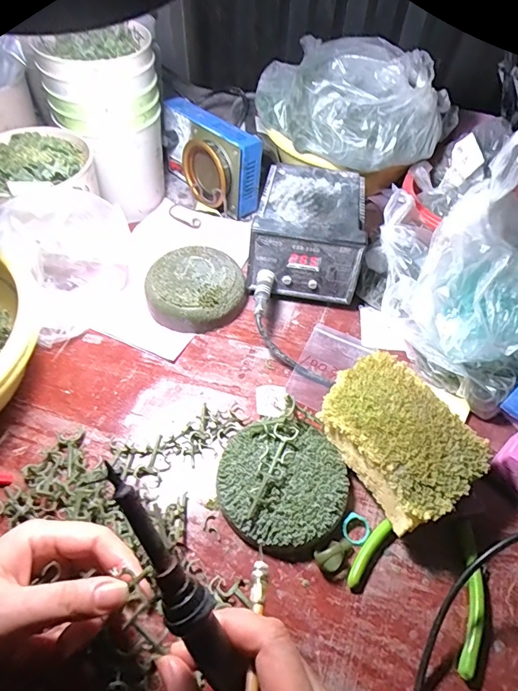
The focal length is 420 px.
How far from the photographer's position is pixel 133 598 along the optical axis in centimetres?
23.0

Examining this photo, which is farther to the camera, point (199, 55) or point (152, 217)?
point (199, 55)

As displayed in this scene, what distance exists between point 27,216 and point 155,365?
0.561 feet

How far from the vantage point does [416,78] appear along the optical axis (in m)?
0.455

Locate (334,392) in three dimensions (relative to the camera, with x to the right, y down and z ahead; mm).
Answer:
(66, 41, 366)

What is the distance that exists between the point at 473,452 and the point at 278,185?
0.324 m

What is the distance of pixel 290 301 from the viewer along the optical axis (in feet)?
1.574

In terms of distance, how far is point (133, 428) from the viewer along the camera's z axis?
15.07 inches

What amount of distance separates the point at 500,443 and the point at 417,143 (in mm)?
325

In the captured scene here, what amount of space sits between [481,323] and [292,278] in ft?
0.613

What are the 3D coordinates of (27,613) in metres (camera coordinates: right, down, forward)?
(-0.119, 0.138, 0.216)

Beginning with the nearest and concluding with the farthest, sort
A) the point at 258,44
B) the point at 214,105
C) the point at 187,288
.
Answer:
1. the point at 187,288
2. the point at 214,105
3. the point at 258,44

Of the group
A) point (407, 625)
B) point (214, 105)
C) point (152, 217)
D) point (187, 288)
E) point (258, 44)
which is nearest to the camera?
point (407, 625)

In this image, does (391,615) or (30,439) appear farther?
(30,439)

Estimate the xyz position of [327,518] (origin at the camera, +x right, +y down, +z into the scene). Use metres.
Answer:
(0.052, 0.134, 0.324)

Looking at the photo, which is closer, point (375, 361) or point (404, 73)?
point (375, 361)

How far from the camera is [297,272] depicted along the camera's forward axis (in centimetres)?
44.5

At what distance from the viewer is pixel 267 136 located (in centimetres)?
55.5

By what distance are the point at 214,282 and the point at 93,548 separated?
271 mm

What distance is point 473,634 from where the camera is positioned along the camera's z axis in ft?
0.962

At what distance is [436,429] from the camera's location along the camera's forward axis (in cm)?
33.7

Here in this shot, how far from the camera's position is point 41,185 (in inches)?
14.67

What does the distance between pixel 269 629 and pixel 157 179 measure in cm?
48.9
